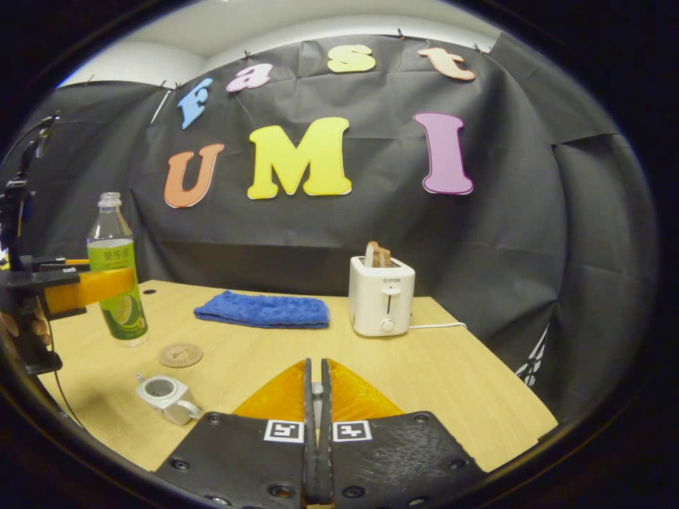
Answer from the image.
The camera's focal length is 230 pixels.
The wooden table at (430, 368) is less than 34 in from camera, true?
Yes

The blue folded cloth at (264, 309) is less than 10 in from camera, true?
No

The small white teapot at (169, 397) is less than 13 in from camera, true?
Yes

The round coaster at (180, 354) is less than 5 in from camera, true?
No

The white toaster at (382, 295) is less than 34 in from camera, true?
Yes

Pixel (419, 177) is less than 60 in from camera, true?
Yes

